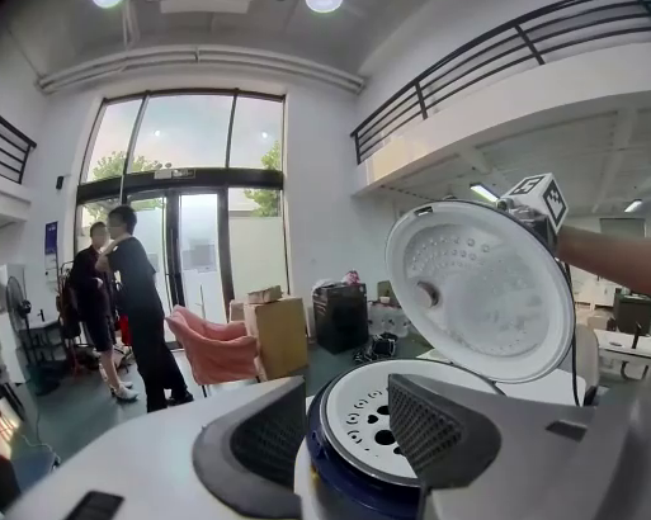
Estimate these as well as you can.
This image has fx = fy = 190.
depth of point (221, 173)
No need to be exact.
As far as I can tell, point (221, 173) is 2.8 m from the camera.
depth check: point (225, 388) beyond point (260, 230)? Return a boolean.
False
Estimate the distance between the camera and point (279, 147). No need to be exact.
From the viewpoint of this photo, point (279, 147) is 3.3 m away.
Going by depth from the camera, is point (269, 280) the nearer one relative to point (287, 346)? Return a boolean.
False
